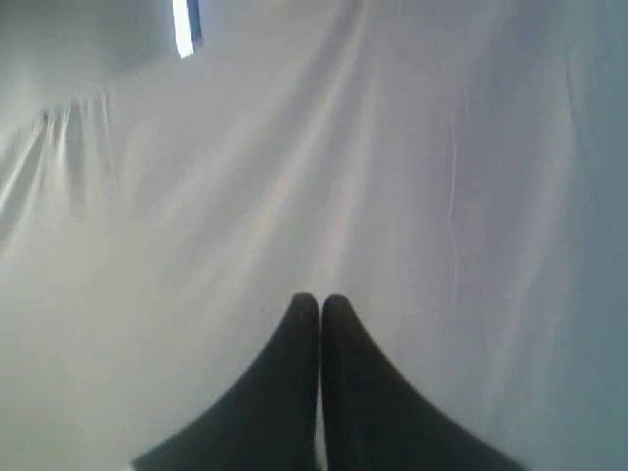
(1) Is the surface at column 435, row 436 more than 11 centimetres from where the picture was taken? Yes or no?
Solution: no
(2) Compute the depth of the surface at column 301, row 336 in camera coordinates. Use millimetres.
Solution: Close to 93 millimetres.
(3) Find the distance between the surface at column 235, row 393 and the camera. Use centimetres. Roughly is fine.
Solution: The camera is 7 centimetres from the surface at column 235, row 393.
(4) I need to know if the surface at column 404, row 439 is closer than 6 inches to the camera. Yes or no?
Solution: yes
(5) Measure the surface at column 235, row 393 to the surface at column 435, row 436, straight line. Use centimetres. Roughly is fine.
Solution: I get 3 centimetres.
